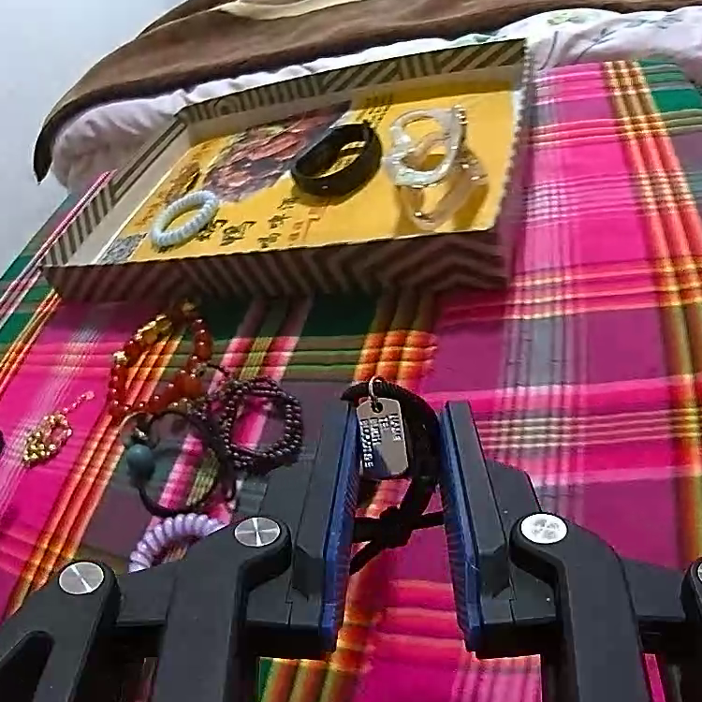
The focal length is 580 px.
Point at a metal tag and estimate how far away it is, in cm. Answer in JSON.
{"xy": [378, 417], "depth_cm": 11.8}
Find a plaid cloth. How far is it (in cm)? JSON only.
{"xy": [654, 363], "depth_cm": 20.4}
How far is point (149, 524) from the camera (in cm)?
21.2
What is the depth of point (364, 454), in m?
0.12
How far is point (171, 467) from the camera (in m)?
0.23
